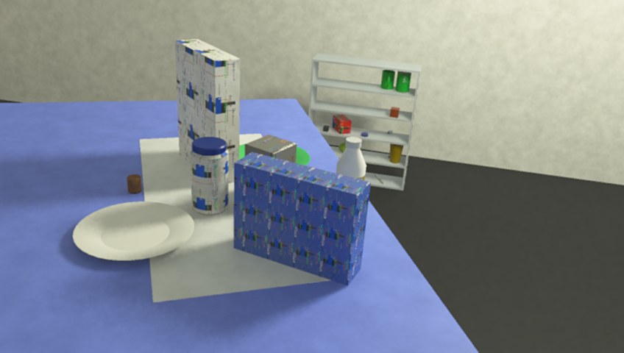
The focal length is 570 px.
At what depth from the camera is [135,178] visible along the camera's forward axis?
1201 mm

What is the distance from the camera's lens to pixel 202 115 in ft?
4.107

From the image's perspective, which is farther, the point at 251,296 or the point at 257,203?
the point at 257,203

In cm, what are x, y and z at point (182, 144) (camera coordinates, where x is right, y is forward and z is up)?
(-31.1, 138.1, 7.7)

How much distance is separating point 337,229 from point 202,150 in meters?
0.323

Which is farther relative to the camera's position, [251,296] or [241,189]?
[241,189]

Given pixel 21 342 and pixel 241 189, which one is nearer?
pixel 21 342

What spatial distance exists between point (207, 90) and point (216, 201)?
24.3cm

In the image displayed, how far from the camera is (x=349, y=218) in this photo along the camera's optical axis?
2.978 ft

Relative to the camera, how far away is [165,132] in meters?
1.546

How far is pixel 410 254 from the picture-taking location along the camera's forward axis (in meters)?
2.636

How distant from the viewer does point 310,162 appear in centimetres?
141.8

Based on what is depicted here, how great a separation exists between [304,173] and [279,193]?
0.054 meters

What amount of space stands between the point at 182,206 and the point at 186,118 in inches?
9.95

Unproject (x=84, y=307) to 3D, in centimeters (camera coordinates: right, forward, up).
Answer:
(-34.3, 86.7, -19.7)

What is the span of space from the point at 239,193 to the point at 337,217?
18.3 cm

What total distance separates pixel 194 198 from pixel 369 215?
358 millimetres

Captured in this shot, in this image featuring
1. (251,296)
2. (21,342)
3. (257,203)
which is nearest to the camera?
(21,342)

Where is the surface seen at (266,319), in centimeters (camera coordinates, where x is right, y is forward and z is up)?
(-6.8, 86.7, -21.6)

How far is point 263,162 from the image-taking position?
3.200 ft

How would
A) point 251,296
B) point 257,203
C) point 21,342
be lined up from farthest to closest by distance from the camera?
point 257,203 → point 251,296 → point 21,342

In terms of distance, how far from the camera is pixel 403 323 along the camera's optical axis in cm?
87.9

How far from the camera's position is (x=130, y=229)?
1.071 metres
